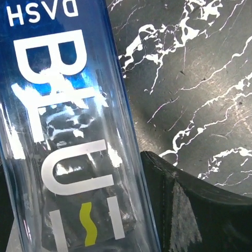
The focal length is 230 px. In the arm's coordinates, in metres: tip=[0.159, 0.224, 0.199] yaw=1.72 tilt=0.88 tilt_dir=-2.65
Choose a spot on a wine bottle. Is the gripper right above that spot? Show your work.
Wine bottle: at (62, 132)
Spot straight below the gripper: (83, 155)
Offset right in the picture ≈ 0.012 m (measured in the arm's xy plane; from this camera angle, the point appears left of the landing spot)
Offset up in the picture ≈ 0.019 m
Picture right, in the arm's axes = (cos(yaw), sin(yaw)) = (cos(1.72), sin(1.72)) = (-0.149, 0.989)
Picture up, in the arm's axes = (-sin(yaw), cos(yaw)) = (-0.989, -0.149)
Move = offset right * picture right + offset up * picture up = 0.012 * (-0.149, 0.989) + 0.019 * (-0.989, -0.149) = (-0.021, 0.009) m
Goal = tip + move = (0.159, 0.224) + (-0.021, 0.009) = (0.138, 0.233) m
Distance to move = sqrt((-0.021)^2 + 0.009^2) = 0.023 m
Lined up (within 0.02 m)? 0.023 >= 0.02, so no
